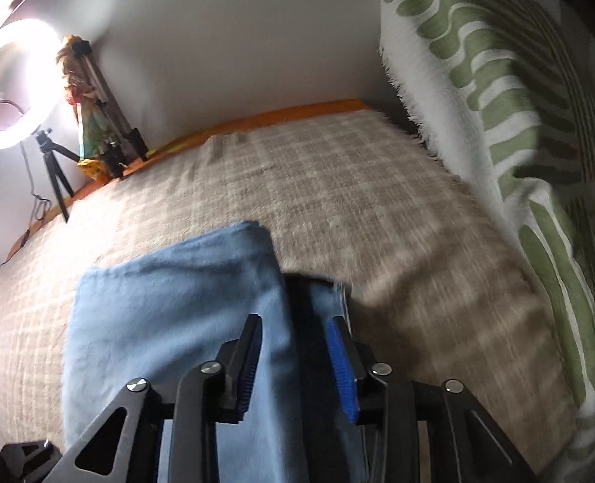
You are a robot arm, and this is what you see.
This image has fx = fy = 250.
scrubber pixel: Not found
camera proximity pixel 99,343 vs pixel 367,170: Pixel 99,343
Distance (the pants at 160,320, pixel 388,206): 225 millimeters
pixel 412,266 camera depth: 195 millimeters
